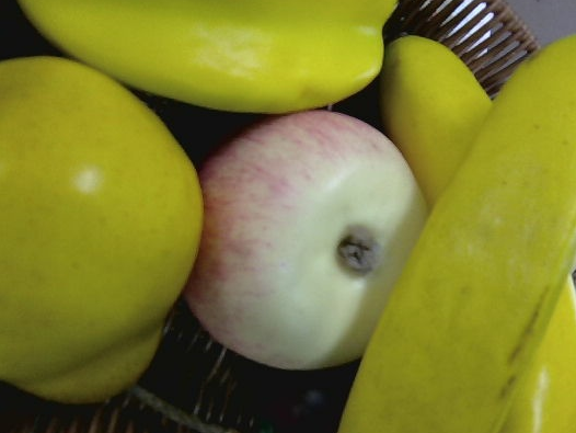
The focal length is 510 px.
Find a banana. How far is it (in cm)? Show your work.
Location: (467, 314)
Edges: (411, 255), (548, 319)
Size in the image = sqrt((548 - 411)**2 + (319 - 255)**2) = 151 px
True size ~ 3.6 cm
Depth = focal length * true size / size in the image = 510 * 3.6 / 151 = 12.2 cm
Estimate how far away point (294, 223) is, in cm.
12.5
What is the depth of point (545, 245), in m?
0.117
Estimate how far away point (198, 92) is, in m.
0.125
